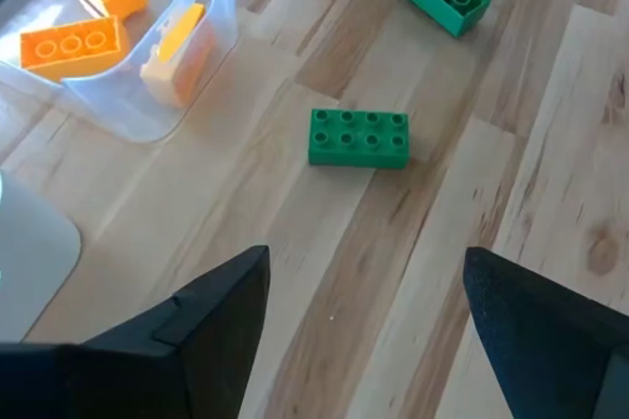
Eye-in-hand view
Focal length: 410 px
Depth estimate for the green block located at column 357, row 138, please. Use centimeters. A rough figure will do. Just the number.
26
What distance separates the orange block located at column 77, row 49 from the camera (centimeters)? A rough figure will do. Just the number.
27
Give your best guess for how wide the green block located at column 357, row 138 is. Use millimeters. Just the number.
35
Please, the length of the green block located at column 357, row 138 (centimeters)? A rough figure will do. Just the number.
6
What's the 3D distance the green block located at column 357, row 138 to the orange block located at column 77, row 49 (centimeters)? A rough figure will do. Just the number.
20
